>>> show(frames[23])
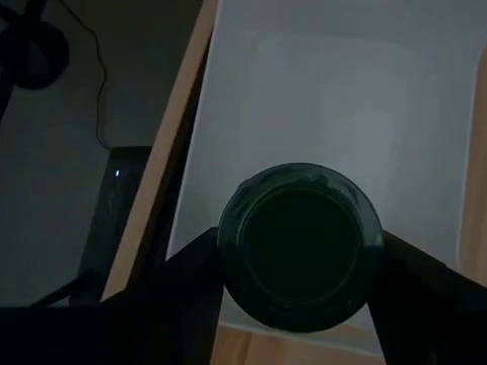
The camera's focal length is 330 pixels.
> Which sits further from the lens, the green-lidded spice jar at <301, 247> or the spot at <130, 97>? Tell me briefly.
Probably the spot at <130, 97>.
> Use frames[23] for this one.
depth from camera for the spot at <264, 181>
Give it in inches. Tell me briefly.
Close to 3.4 in.
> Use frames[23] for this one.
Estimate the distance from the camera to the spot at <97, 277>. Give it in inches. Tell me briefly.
Approximately 23.5 in.
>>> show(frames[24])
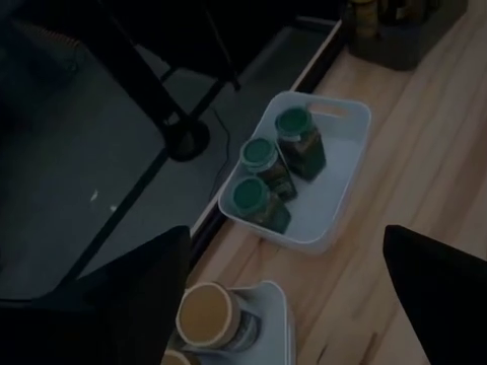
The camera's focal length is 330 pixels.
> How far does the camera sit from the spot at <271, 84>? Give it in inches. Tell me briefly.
Maybe 68.7 in.
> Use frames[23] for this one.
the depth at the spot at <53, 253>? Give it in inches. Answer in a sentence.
The depth is 43.8 in.
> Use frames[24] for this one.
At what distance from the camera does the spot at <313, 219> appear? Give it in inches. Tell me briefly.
About 17.1 in from the camera.
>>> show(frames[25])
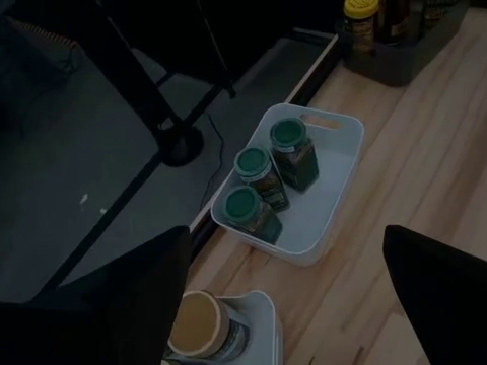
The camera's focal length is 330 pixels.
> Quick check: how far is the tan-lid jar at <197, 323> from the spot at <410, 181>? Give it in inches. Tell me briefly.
Just about 12.8 in.
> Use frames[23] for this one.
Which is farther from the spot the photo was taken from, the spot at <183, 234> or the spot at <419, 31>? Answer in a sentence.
The more distant is the spot at <419, 31>.
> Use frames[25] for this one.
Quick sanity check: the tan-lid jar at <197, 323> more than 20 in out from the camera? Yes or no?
No
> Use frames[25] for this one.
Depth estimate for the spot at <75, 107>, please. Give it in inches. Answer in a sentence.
It's about 87.7 in away.
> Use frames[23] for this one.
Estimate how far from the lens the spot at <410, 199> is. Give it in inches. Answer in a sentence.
I'd say 8.3 in.
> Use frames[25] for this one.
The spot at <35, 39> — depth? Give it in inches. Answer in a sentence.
It's 105.8 in away.
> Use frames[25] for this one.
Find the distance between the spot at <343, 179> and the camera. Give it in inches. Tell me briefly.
Looks like 18.0 in.
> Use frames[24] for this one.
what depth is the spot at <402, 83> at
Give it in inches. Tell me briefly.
Estimated at 19.4 in.
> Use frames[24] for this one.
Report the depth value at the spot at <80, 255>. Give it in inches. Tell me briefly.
Depth: 64.1 in.
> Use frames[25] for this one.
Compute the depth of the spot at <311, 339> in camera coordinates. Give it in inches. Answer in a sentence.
It's 14.6 in away.
